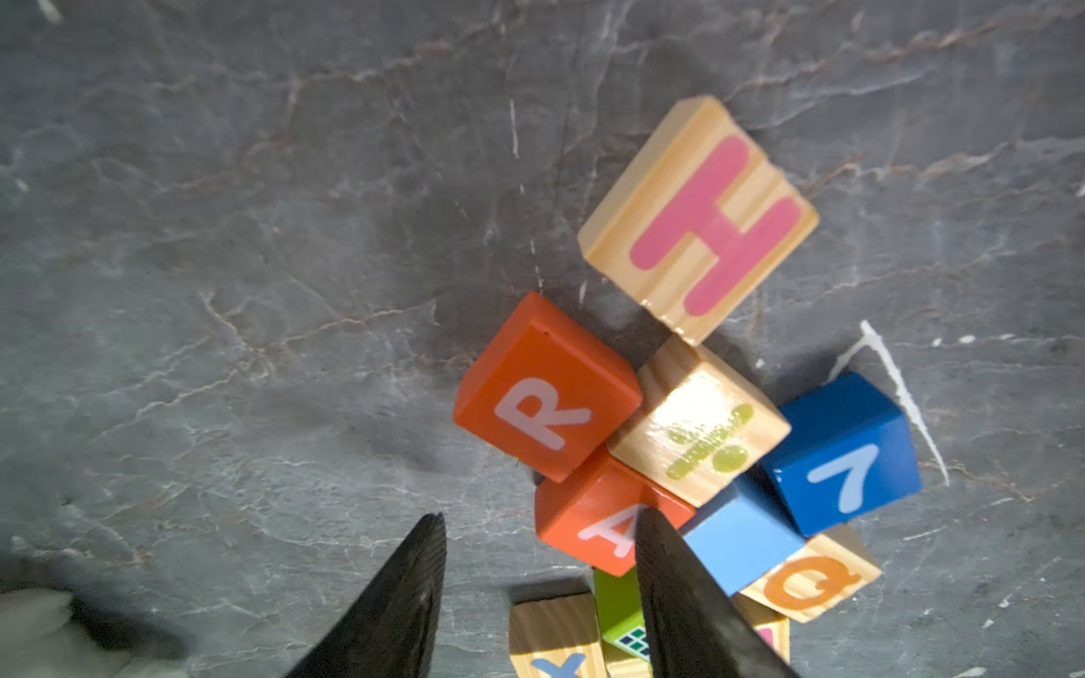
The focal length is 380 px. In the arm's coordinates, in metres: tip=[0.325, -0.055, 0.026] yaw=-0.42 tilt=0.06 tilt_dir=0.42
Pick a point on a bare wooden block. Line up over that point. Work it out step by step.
Bare wooden block: at (706, 425)
Spot straight below the gripper: (542, 529)
Offset right in the picture ≈ 0.036 m
Offset up in the picture ≈ 0.032 m
Picture right, in the arm's axes = (cos(yaw), sin(yaw)) = (cos(-0.42), sin(-0.42)) = (0.913, -0.408)
Picture up, in the arm's axes = (-sin(yaw), cos(yaw)) = (0.408, 0.913)
Move = offset right × picture right + offset up × picture up = 0.036 × (0.913, -0.408) + 0.032 × (0.408, 0.913) = (0.046, 0.015) m
New position = tip + move = (0.325, -0.055) + (0.046, 0.015) = (0.371, -0.040) m
Length of the move = √(0.046² + 0.015²) = 0.048 m
Lined up before moving (within 0.02 m)? 0.048 ≥ 0.02, so no
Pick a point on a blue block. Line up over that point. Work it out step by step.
Blue block: at (842, 467)
Spot straight below the gripper: (542, 529)
Offset right in the picture ≈ 0.070 m
Offset up in the picture ≈ 0.020 m
Picture right, in the arm's axes = (cos(yaw), sin(yaw)) = (cos(-0.42), sin(-0.42)) = (0.913, -0.408)
Picture up, in the arm's axes = (-sin(yaw), cos(yaw)) = (0.408, 0.913)
Move = offset right × picture right + offset up × picture up = 0.070 × (0.913, -0.408) + 0.020 × (0.408, 0.913) = (0.072, -0.010) m
New position = tip + move = (0.325, -0.055) + (0.072, -0.010) = (0.397, -0.065) m
Length of the move = √(0.072² + (-0.010)²) = 0.073 m
Lined up before moving (within 0.02 m)? 0.073 ≥ 0.02, so no
